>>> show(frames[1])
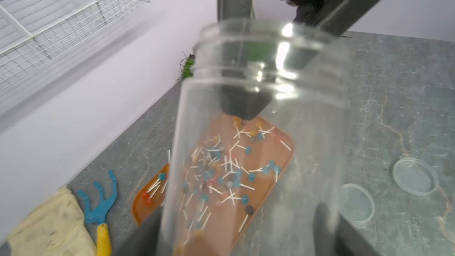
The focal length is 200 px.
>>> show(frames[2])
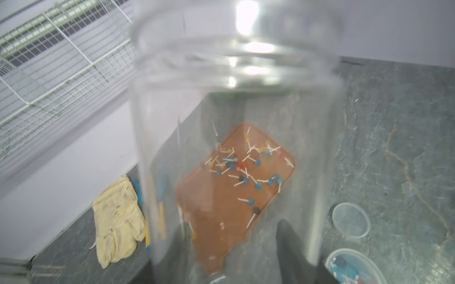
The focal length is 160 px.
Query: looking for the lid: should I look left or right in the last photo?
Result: right
